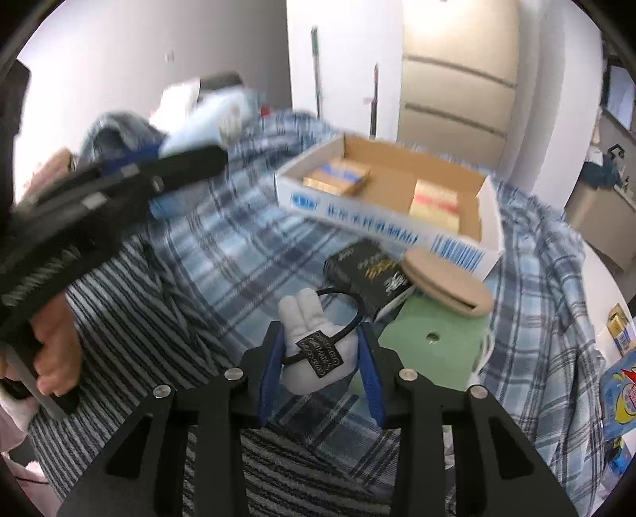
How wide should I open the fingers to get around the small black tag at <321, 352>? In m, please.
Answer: 0.015 metres.
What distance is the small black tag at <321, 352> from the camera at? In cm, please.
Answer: 10.9 centimetres.
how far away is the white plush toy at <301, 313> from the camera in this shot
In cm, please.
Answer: 12.7 centimetres.
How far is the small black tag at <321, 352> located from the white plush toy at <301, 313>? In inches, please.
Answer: 1.0 inches.
